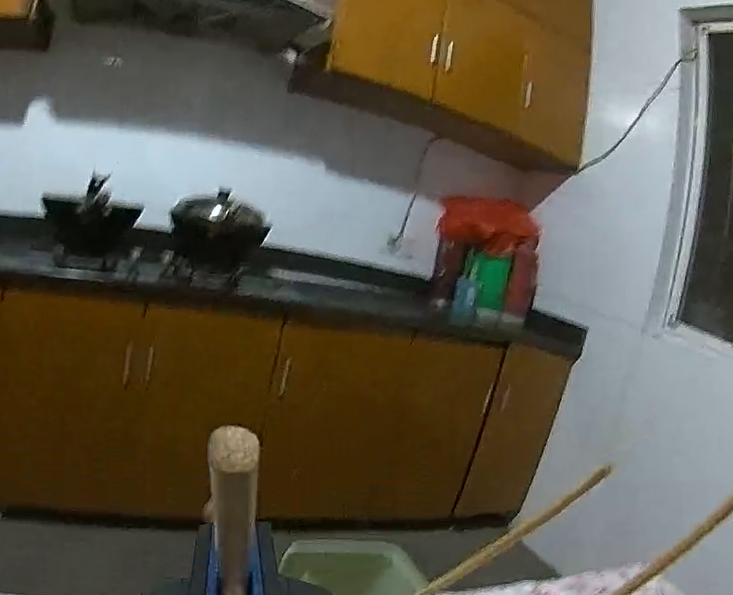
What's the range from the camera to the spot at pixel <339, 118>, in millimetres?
2059 mm.
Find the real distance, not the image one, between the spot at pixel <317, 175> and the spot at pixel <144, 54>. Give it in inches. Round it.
31 in.
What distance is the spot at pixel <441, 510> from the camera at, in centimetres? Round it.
190 cm.
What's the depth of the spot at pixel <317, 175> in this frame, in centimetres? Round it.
206 cm.
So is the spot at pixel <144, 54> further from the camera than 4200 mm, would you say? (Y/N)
N.
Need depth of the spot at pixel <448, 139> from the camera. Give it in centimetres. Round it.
226 cm.
